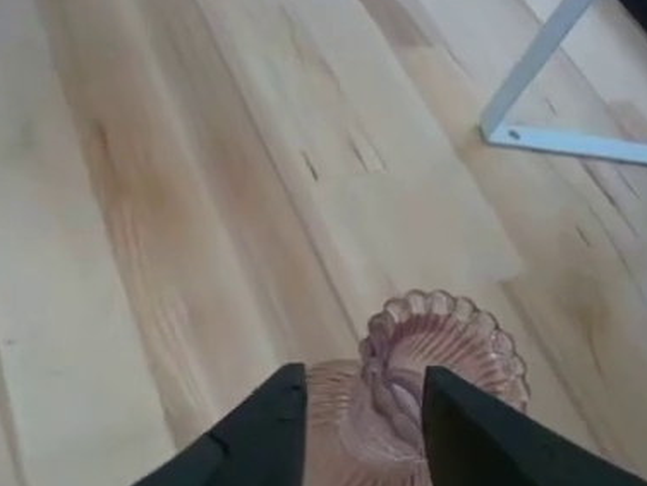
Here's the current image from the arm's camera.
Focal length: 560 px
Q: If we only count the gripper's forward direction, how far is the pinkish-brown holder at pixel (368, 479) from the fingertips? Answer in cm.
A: 2.8 cm
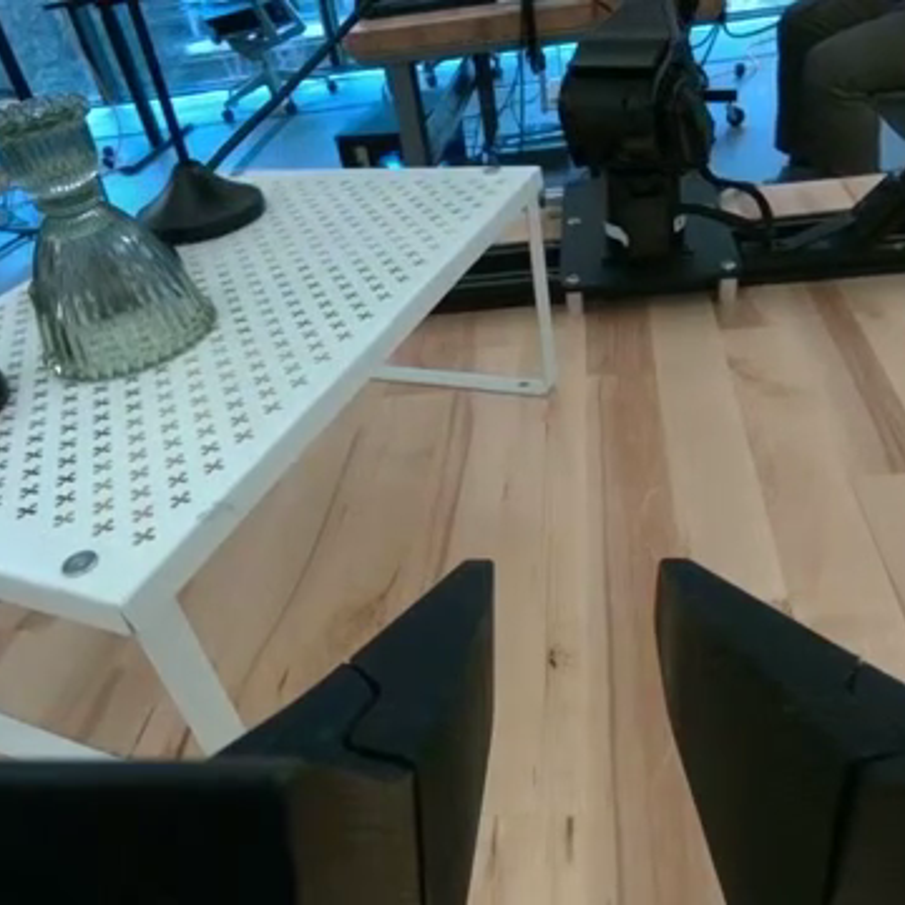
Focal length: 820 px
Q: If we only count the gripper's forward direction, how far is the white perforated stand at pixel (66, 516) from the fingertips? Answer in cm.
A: 12.4 cm
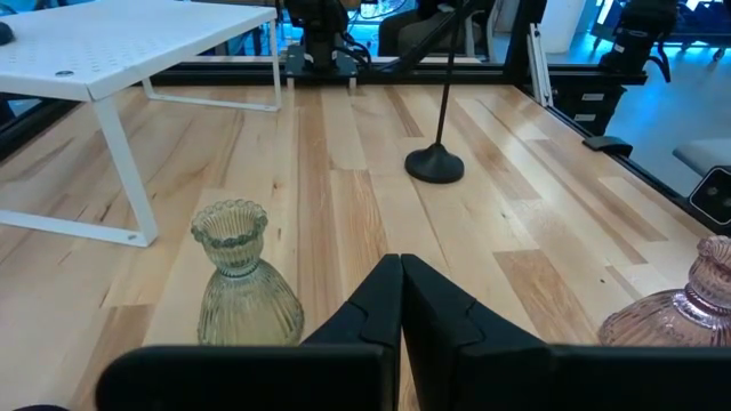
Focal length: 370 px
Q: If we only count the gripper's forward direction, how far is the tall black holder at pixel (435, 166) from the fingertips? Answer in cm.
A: 30.5 cm
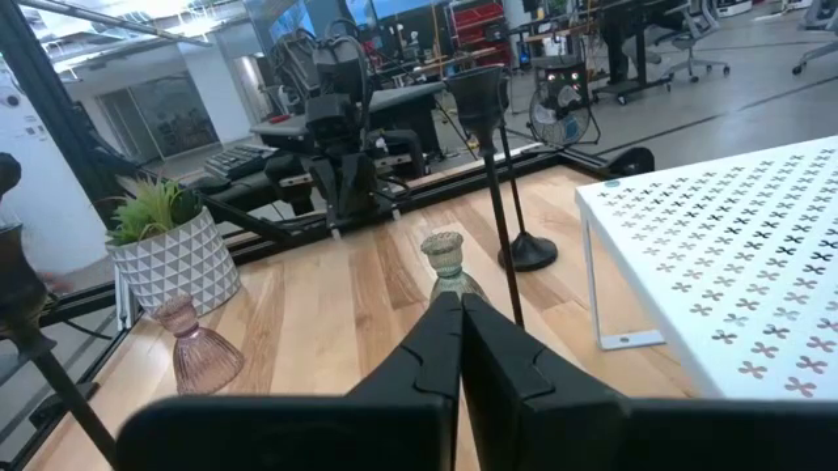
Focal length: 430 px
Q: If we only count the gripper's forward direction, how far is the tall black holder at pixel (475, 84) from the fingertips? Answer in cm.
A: 13.2 cm
